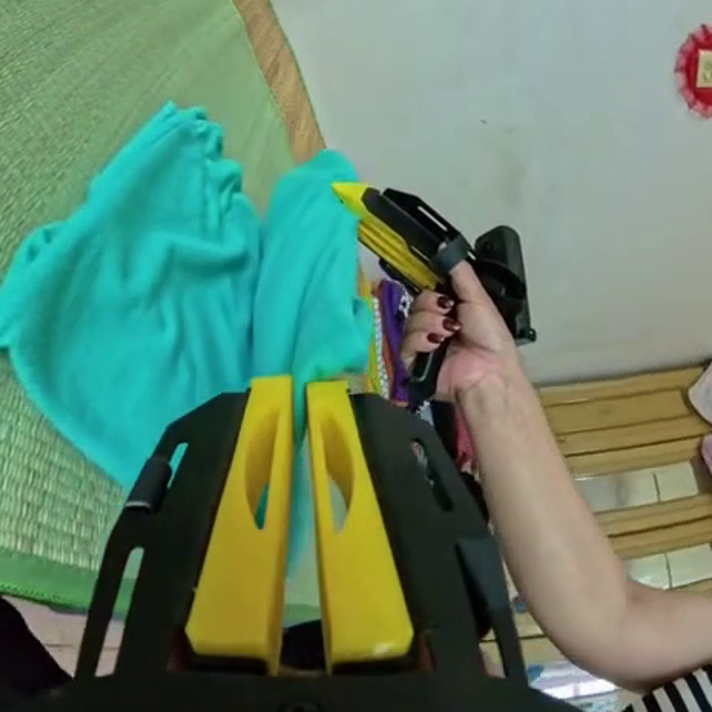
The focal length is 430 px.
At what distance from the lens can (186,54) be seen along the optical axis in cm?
40.4

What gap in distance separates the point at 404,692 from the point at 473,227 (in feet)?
4.730

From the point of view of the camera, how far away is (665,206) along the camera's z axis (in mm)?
1215

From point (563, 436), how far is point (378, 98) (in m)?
1.760

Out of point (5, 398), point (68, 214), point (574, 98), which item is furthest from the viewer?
point (574, 98)

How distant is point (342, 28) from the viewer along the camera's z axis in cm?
83.2

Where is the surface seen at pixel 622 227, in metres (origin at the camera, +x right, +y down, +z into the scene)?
(0.922, -0.450, 1.316)

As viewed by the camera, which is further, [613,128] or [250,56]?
[613,128]

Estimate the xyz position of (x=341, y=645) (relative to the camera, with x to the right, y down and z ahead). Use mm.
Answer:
(-1, 45, 58)

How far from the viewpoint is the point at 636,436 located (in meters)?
1.917

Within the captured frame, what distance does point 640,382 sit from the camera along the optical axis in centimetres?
206.9

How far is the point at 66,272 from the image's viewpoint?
0.205m

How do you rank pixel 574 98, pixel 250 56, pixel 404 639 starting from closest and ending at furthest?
1. pixel 404 639
2. pixel 250 56
3. pixel 574 98

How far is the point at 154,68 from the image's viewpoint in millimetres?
339

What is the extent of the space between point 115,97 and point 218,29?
0.330 metres

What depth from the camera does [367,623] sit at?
0.202ft

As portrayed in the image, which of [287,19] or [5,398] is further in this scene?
[287,19]

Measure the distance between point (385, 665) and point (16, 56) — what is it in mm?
340

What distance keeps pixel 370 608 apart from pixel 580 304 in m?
1.883

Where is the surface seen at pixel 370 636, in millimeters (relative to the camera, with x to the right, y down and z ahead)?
(3, 44, 60)

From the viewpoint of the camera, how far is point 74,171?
0.761 ft

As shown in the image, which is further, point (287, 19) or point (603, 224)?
point (603, 224)

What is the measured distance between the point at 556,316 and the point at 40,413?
188.2cm
